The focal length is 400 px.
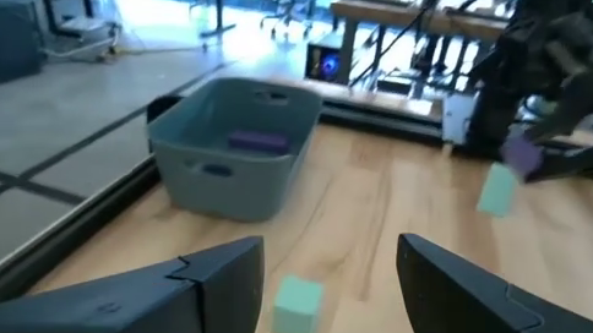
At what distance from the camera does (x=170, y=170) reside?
0.37 metres

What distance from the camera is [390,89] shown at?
2.70 meters

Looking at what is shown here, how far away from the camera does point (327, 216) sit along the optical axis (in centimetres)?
40.9

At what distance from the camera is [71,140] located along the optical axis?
85.18 inches

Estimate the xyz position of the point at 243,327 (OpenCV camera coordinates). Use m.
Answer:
(-0.011, 0.033, 0.080)

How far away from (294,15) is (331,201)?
435.8 cm

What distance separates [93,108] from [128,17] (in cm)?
221.5

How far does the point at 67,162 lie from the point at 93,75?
1.35m

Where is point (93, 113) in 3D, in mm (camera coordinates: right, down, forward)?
(-1270, -332, 2481)

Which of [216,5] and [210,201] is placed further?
[216,5]

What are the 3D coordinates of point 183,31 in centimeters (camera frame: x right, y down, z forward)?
(-119.5, -142.2, 423.2)

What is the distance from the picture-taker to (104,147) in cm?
213.2

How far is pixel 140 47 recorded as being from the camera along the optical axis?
3.69 m

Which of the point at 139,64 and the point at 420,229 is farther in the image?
the point at 139,64

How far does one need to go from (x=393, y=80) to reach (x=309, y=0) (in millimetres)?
2070

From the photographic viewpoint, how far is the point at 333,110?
2.009 ft

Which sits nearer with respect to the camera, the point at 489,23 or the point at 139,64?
the point at 489,23

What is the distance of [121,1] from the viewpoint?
15.240 feet

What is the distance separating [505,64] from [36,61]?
336.2 centimetres

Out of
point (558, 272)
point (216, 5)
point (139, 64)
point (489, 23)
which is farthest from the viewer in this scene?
point (216, 5)

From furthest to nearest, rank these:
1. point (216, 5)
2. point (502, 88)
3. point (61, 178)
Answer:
1. point (216, 5)
2. point (61, 178)
3. point (502, 88)

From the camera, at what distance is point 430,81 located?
2865 millimetres

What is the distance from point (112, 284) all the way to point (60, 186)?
2.01 meters
